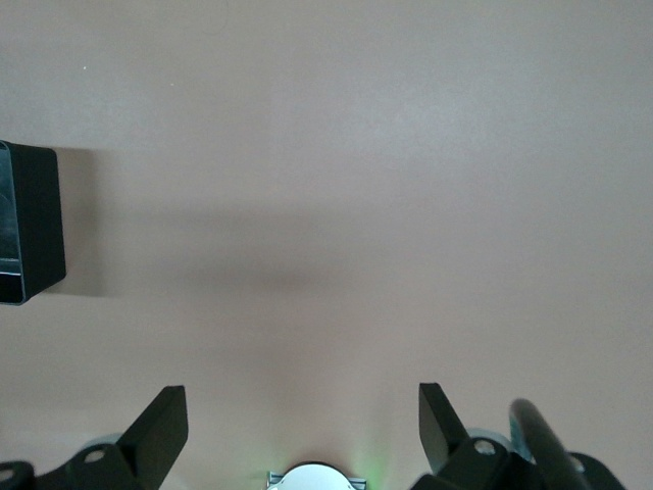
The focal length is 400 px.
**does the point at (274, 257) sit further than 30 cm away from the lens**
yes

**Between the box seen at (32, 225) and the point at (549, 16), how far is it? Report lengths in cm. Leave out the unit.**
81.3

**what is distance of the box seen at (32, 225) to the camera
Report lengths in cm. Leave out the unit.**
58.2

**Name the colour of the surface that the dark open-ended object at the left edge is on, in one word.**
Beige

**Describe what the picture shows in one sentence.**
A plain, pale beige-grey surface with a dark hollow container partly in view at the left edge, two black gripper fingers at the bottom corners, and a rounded white object between them at the bottom edge.

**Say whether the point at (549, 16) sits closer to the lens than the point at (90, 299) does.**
yes

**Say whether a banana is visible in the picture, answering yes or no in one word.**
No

